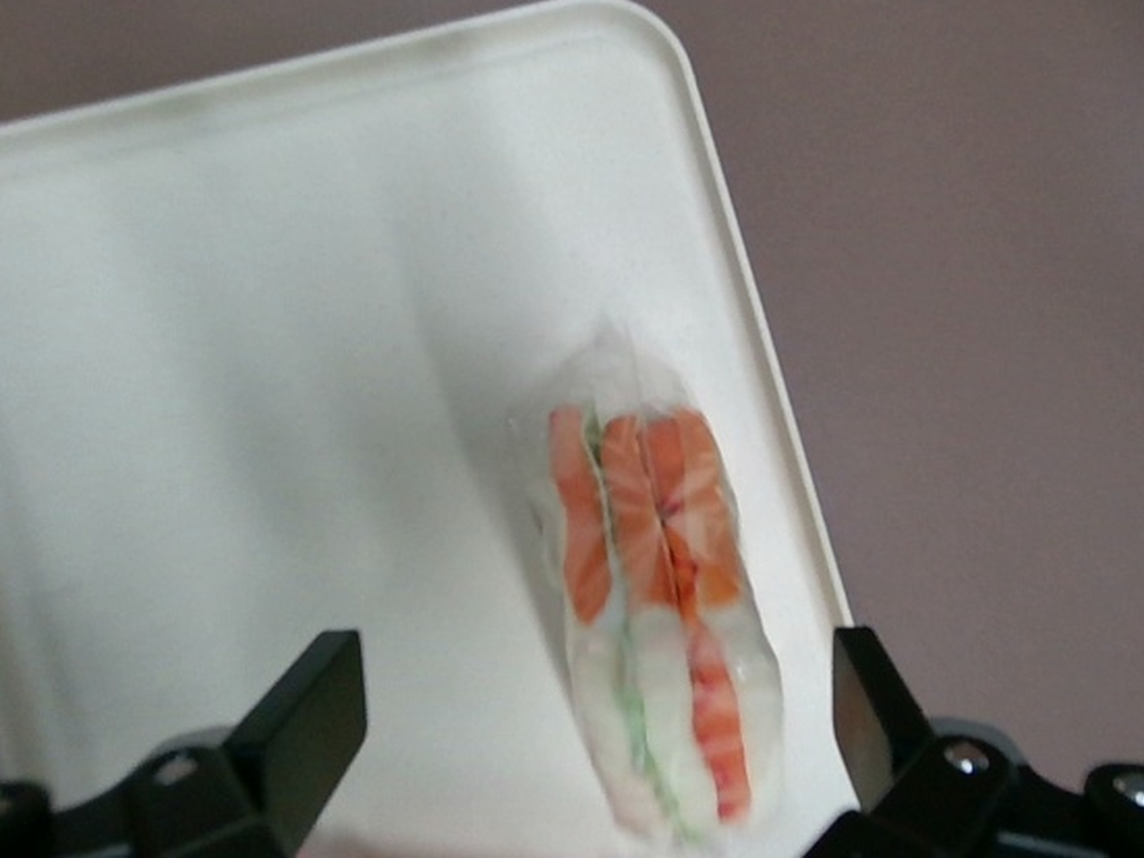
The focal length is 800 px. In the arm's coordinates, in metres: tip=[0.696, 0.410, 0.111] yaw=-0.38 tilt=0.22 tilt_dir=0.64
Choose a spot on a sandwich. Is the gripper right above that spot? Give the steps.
Sandwich: pixel (651, 612)
Spot straight below the gripper: (595, 576)
Error right in the picture ~ 0.014 m
Error up in the picture ~ -0.009 m
Picture right, in the arm's axes = (cos(yaw), sin(yaw)) = (cos(-0.38), sin(-0.38)) = (0.929, -0.371)
Picture up, in the arm's axes = (-sin(yaw), cos(yaw)) = (0.371, 0.929)
Move = error right * picture right + error up * picture up = 0.014 * (0.929, -0.371) + (-0.009) * (0.371, 0.929) = (0.010, -0.014) m
Target = tip + move = (0.696, 0.410) + (0.010, -0.014) = (0.706, 0.396) m
Distance to move = sqrt(0.010**2 + (-0.014)**2) = 0.017 m
Lined up (within 0.02 m)? 0.017 < 0.02, so yes
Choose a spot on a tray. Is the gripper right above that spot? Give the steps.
Tray: pixel (255, 340)
Spot straight below the gripper: (595, 576)
Error right in the picture ~ -0.109 m
Error up in the picture ~ 0.070 m
Picture right, in the arm's axes = (cos(yaw), sin(yaw)) = (cos(-0.38), sin(-0.38)) = (0.929, -0.371)
Picture up, in the arm's axes = (-sin(yaw), cos(yaw)) = (0.371, 0.929)
Move = error right * picture right + error up * picture up = -0.109 * (0.929, -0.371) + 0.070 * (0.371, 0.929) = (-0.075, 0.105) m
Target = tip + move = (0.696, 0.410) + (-0.075, 0.105) = (0.621, 0.515) m
Distance to move = sqrt((-0.075)**2 + 0.105**2) = 0.129 m
Lined up (within 0.02 m)? 0.129 >= 0.02, so no
